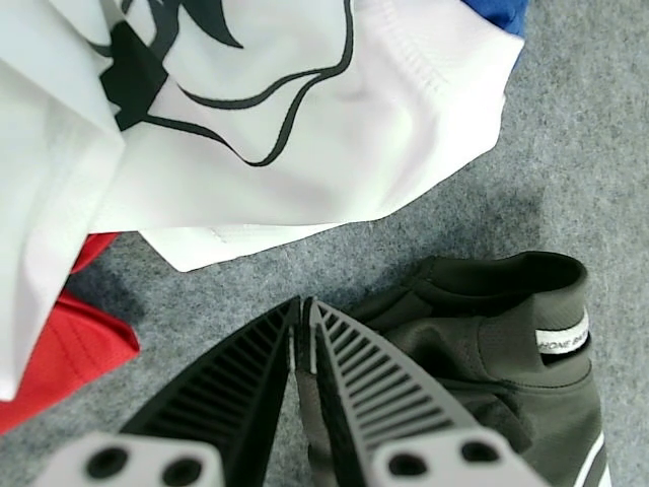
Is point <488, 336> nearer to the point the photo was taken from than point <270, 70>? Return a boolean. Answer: false
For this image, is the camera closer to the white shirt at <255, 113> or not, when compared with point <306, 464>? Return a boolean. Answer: true
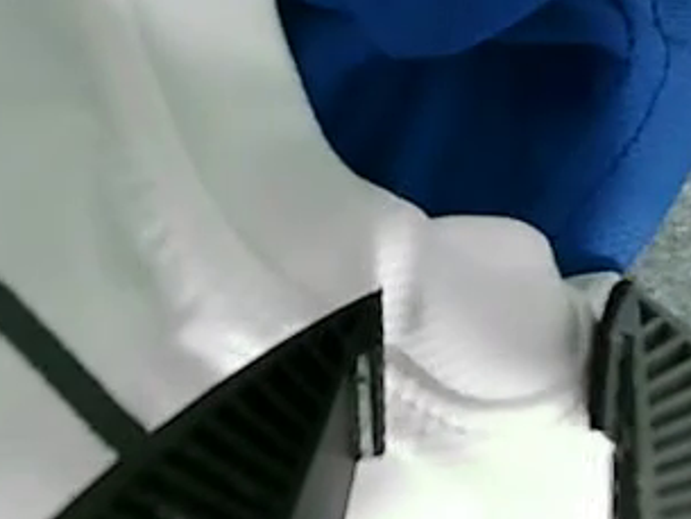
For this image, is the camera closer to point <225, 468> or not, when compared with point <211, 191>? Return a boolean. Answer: true
